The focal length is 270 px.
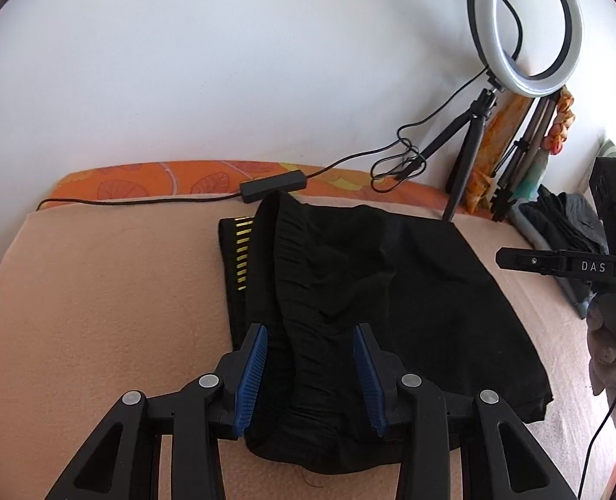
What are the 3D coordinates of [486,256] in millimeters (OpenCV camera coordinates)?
(223, 7, 279)

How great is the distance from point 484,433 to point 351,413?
78 mm

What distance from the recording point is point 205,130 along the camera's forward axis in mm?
265

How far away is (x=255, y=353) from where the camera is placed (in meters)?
0.092

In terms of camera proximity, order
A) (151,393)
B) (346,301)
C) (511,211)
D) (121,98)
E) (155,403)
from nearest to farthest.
1. (155,403)
2. (151,393)
3. (346,301)
4. (121,98)
5. (511,211)

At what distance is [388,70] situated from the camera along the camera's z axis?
0.833 ft

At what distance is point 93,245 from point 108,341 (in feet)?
0.284

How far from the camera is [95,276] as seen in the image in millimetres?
138

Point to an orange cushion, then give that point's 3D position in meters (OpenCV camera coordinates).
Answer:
(151, 182), at (-0.157, -0.069, 0.228)

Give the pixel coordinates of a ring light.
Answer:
[532,35]

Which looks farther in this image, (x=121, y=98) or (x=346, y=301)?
(x=121, y=98)

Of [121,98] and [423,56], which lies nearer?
[121,98]

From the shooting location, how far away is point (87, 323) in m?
0.115

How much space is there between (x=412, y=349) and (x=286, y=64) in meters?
0.289

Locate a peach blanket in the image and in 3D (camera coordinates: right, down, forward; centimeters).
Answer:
(99, 312), at (-12.9, 3.7, 12.3)

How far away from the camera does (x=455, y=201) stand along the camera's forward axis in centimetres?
31.7

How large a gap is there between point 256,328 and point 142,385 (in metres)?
0.073

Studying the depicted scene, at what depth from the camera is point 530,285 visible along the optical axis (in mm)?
269

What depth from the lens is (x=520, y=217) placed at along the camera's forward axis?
1.341 ft

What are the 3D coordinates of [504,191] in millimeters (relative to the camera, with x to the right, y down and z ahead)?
(348, -109, 370)
